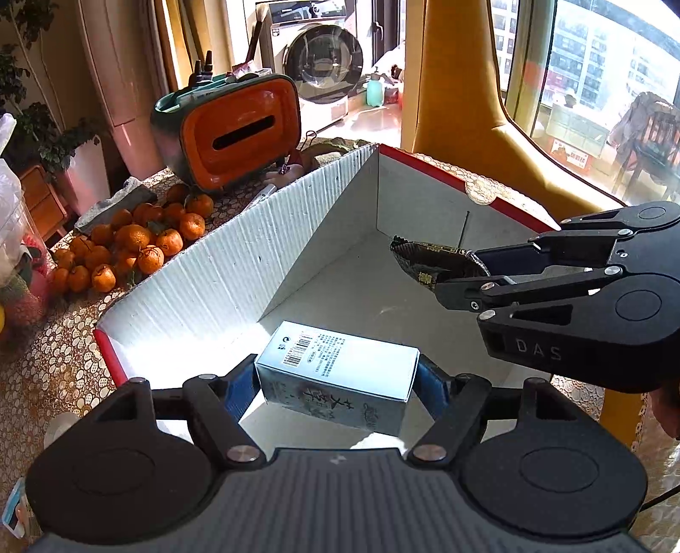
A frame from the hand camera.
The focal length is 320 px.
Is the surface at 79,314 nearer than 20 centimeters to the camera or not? No.
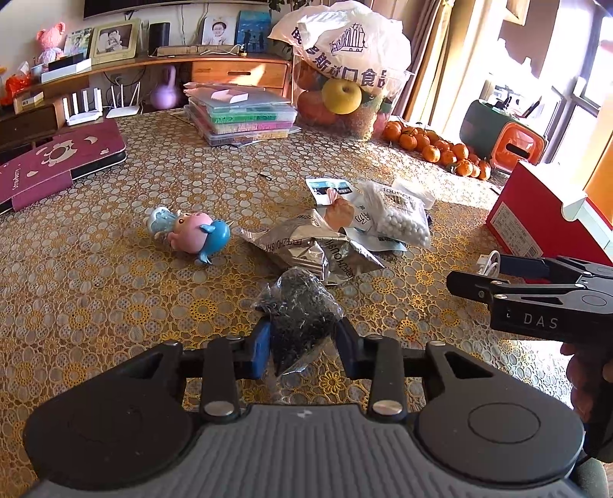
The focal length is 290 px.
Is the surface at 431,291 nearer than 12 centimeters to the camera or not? No.
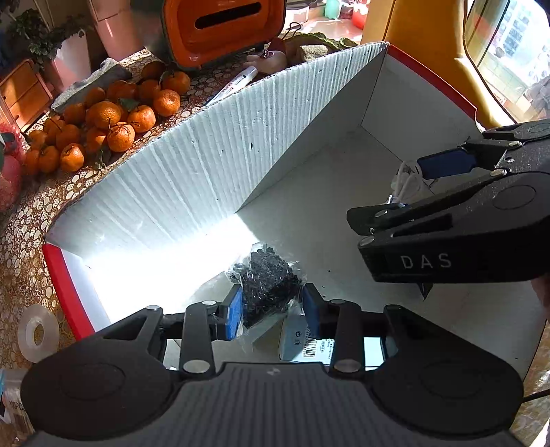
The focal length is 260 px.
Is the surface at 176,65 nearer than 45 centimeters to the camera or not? Yes.
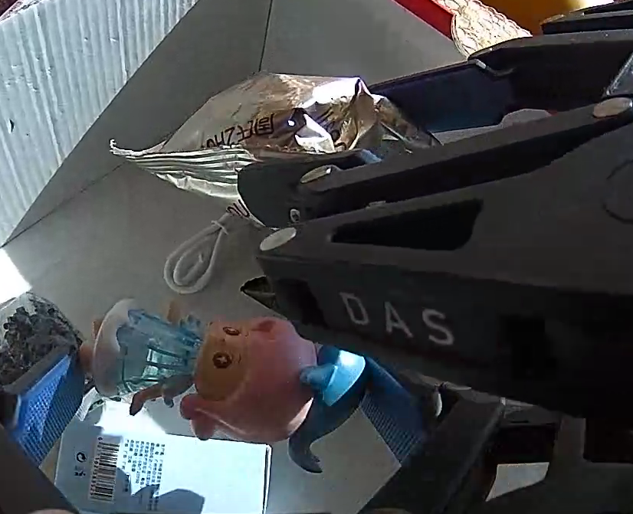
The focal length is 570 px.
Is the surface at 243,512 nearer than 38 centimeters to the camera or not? Yes.
